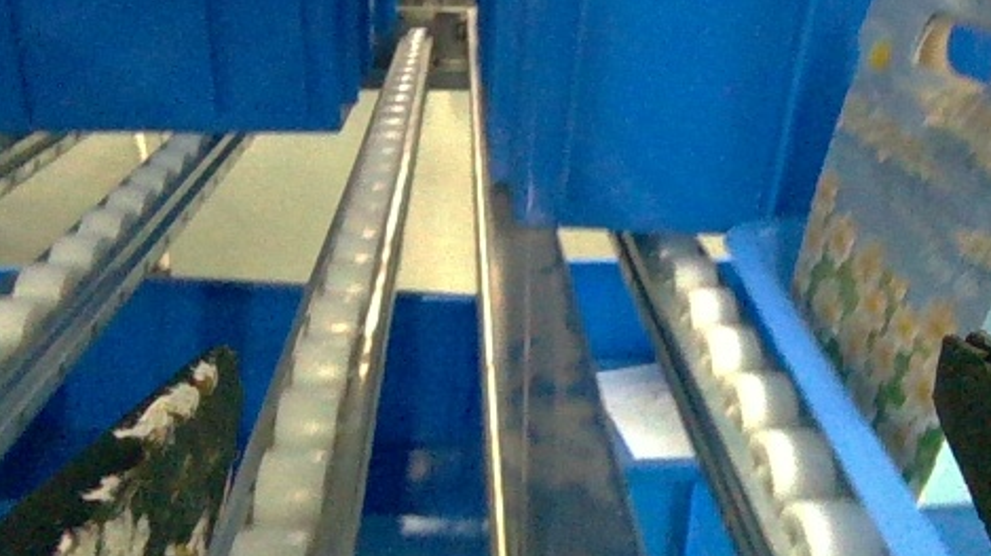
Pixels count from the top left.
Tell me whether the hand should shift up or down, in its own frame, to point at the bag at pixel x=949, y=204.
down
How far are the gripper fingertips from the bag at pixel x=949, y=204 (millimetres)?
210
